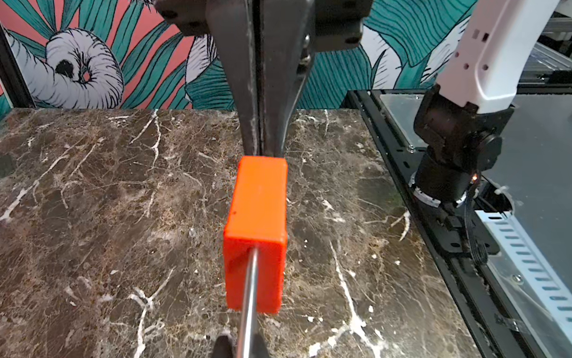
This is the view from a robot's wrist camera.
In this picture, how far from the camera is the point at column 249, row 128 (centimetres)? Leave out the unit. 13.9
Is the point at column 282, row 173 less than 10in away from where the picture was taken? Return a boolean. True
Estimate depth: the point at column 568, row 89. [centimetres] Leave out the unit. 80.3
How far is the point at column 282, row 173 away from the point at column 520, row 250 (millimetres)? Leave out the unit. 433
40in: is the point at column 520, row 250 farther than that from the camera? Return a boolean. False
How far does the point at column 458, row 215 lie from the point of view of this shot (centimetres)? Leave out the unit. 45.5
